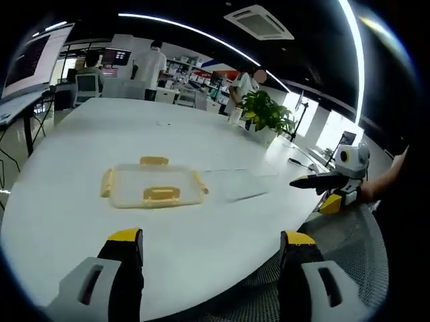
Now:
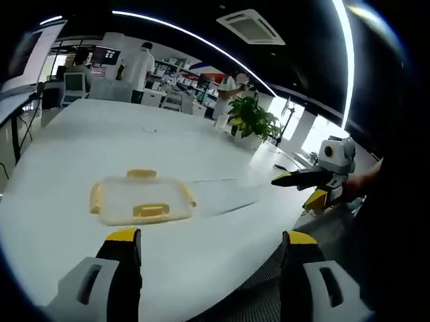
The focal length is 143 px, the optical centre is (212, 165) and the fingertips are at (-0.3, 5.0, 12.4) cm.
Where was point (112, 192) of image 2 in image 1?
[124, 177]
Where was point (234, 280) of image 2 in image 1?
[242, 271]
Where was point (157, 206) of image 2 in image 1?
[167, 189]
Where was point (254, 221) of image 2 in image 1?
[266, 210]
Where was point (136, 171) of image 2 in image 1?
[148, 158]
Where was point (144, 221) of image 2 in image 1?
[153, 205]
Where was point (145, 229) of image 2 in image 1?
[153, 215]
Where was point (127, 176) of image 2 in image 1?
[139, 163]
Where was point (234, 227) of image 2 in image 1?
[246, 215]
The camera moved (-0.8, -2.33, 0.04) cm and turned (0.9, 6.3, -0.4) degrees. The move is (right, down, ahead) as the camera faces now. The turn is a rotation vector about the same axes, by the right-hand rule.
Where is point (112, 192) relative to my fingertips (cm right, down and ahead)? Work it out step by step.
Match in image 1: (124, 177)
Lens distortion: too large to triangulate
Depth by eye ≈ 21.4 cm
Right of the camera ≈ -18.7 cm
Down from the camera ≈ 4.9 cm
Offset = (right, down, depth) - fingertips = (-18.7, 4.9, 21.4) - (-0.3, 5.0, 12.4) = (-18.4, -0.1, 9.0) cm
Is that point where the fingertips would close? no
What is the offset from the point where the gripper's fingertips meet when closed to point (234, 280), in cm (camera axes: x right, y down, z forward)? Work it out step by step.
Match in image 1: (242, 271)
Lens distortion: too large to triangulate
Depth by eye ≈ 16.4 cm
Right of the camera ≈ 3.4 cm
Down from the camera ≈ 17.7 cm
Offset = (right, down, depth) - fingertips = (3.4, 17.7, 16.4) - (-0.3, 5.0, 12.4) = (3.7, 12.7, 4.0) cm
Is that point where the fingertips would close? no
